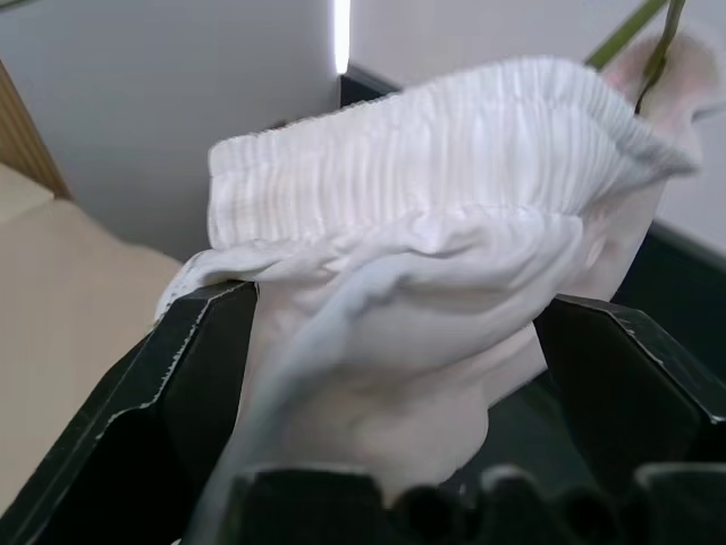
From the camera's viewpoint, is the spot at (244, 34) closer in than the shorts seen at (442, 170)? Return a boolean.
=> False
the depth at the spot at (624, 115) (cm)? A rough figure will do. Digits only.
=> 9
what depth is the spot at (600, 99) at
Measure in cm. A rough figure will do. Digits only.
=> 9
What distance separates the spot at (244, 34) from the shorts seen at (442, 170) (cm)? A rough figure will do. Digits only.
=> 83
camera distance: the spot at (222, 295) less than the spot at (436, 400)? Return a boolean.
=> True
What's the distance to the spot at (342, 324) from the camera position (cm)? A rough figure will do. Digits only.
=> 8
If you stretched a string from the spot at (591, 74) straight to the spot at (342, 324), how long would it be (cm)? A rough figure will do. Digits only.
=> 7
